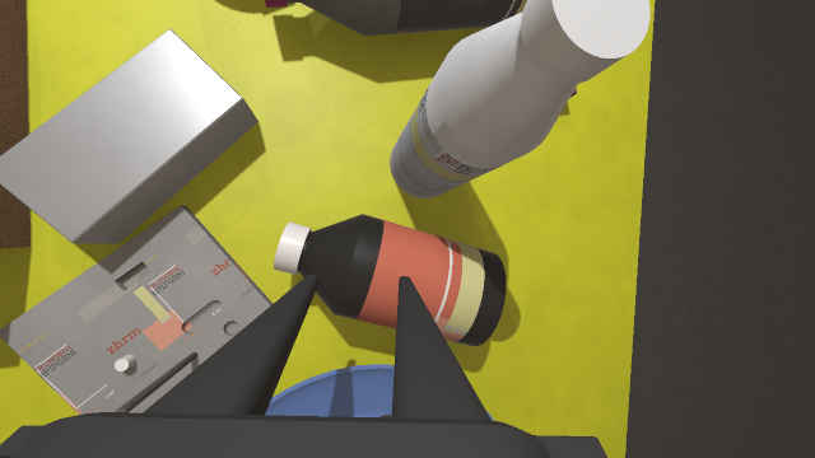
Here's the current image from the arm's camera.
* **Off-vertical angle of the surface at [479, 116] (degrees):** 22
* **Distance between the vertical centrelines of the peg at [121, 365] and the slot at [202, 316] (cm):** 5
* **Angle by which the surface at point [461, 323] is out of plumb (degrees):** 60
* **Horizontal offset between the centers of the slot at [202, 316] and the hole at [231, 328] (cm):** 2
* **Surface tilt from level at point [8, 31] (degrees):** 90
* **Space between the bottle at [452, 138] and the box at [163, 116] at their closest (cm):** 10
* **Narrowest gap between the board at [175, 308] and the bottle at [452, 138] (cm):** 12
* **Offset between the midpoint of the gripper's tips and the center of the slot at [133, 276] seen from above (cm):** 13
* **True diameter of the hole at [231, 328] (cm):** 1
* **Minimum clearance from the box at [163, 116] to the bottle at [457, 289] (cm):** 7
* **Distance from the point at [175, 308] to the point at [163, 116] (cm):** 12
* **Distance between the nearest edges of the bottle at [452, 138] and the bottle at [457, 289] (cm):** 3
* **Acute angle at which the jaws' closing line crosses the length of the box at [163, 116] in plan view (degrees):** 48
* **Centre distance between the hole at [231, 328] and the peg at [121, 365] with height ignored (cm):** 6
